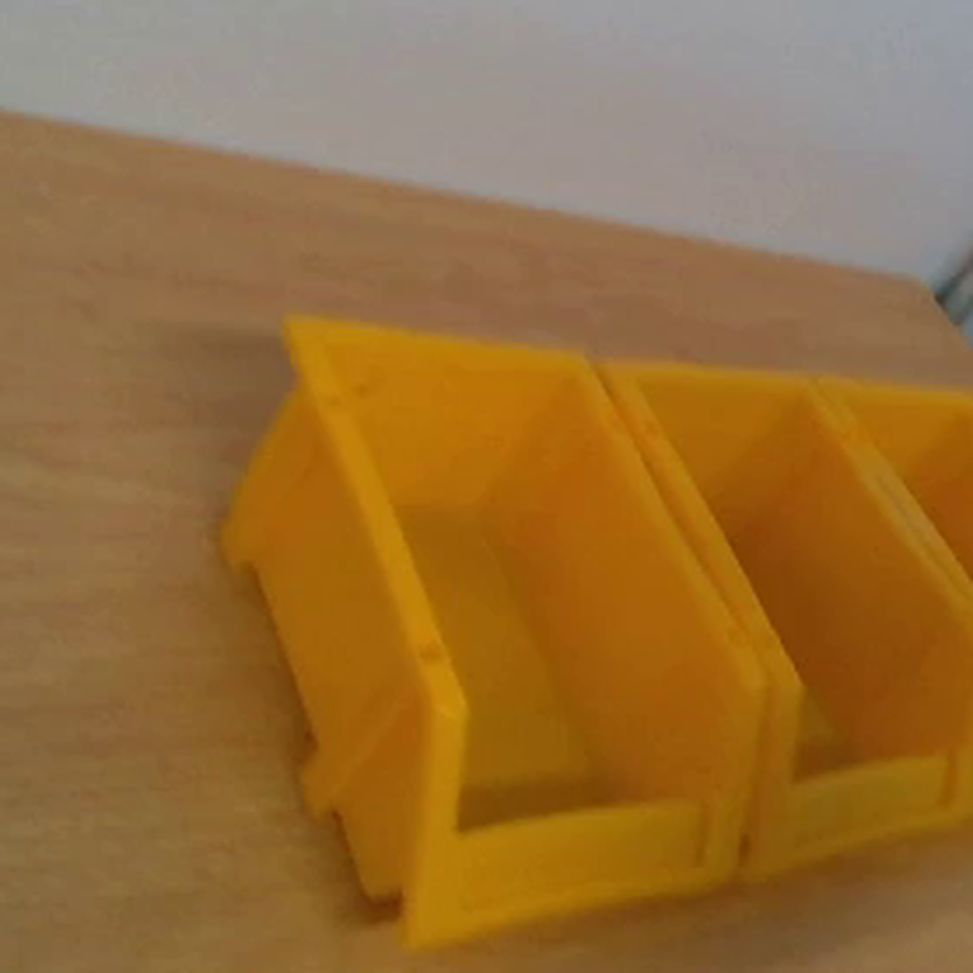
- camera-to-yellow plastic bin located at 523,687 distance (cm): 47.1
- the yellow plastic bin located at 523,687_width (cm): 12.8
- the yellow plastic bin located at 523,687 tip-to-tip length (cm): 18.3
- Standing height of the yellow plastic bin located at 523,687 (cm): 7.8
